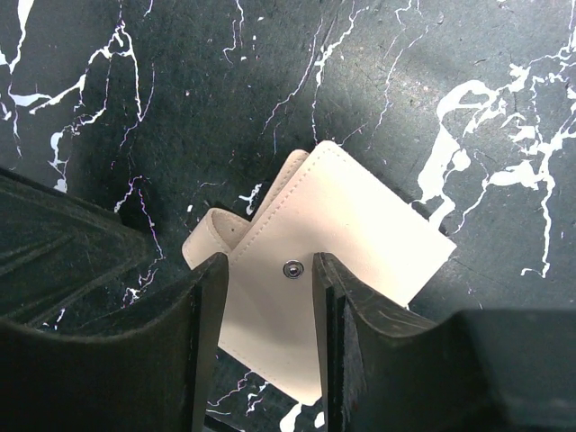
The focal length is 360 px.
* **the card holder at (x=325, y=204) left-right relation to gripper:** right
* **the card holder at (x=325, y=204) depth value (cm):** 14.6
